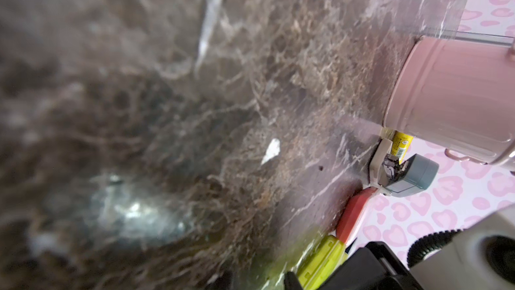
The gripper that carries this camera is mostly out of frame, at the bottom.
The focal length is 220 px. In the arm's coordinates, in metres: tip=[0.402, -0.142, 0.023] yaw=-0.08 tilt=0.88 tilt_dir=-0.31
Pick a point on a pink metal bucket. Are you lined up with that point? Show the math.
Pink metal bucket: pixel (490, 101)
Going straight down, the gripper lands at: (241, 266)
Offset right in the picture: about 0.207 m
Offset up in the picture: about 0.027 m
Picture right, in the arm's axes = (cos(yaw), sin(yaw)) = (cos(-0.08), sin(-0.08)) = (0.997, -0.080)
Picture up, in the arm's axes = (-sin(yaw), cos(yaw)) = (0.080, 0.997)
Move = offset right * picture right + offset up * picture up = 0.207 * (0.997, -0.080) + 0.027 * (0.080, 0.997) = (0.209, 0.010) m
Target = tip + move = (0.402, -0.142) + (0.209, 0.010) = (0.611, -0.132) m
Length of the move = sqrt(0.209^2 + 0.010^2) = 0.209 m
Lined up (within 0.02 m)? 0.209 >= 0.02, so no
